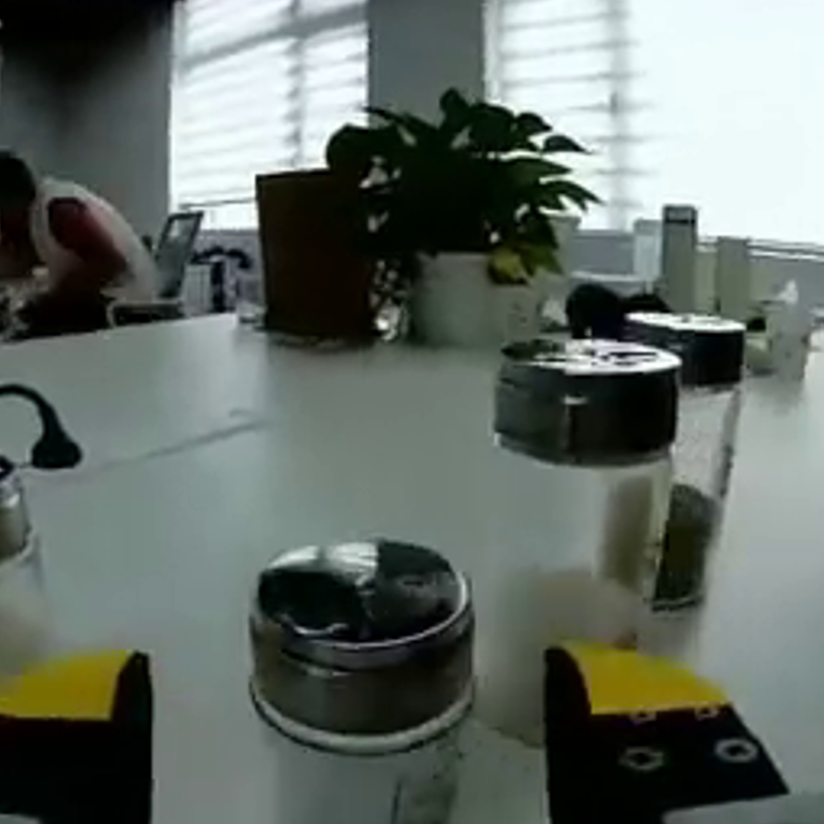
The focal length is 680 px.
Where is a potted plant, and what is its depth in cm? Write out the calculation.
Pixel: (466, 189)
Edges: (373, 251), (566, 168)
Span in the image = sqrt((566 - 373)**2 + (251 - 168)**2) = 210 px
Physical span ~ 28.9 cm
Depth = focal length * physical span / span in the image = 680 * 28.9 / 210 = 93.6 cm
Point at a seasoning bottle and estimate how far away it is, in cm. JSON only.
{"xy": [586, 405], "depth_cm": 16.3}
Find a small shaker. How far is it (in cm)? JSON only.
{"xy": [357, 631], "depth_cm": 11.0}
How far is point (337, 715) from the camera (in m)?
0.108
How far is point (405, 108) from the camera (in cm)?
282.3
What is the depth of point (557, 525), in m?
0.169
